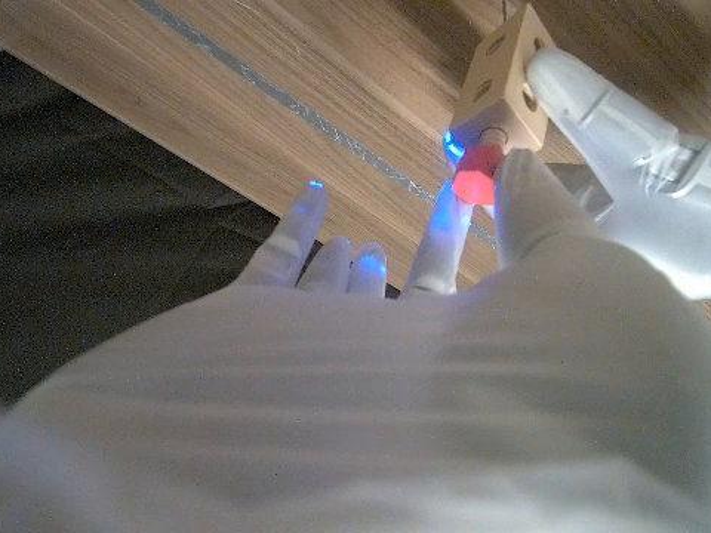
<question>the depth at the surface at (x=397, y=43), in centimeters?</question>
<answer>The surface at (x=397, y=43) sits about 27.4 cm away.</answer>
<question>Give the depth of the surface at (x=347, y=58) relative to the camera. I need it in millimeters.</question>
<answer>About 303 mm from the camera.</answer>
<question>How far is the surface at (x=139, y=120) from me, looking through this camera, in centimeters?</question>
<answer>Looks like 53.0 cm.</answer>
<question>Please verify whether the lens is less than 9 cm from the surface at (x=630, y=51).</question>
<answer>no</answer>
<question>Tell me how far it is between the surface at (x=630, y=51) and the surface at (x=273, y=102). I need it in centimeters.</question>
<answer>Approximately 32.6 cm.</answer>
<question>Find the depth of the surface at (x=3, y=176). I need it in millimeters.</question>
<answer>It's 496 mm away.</answer>
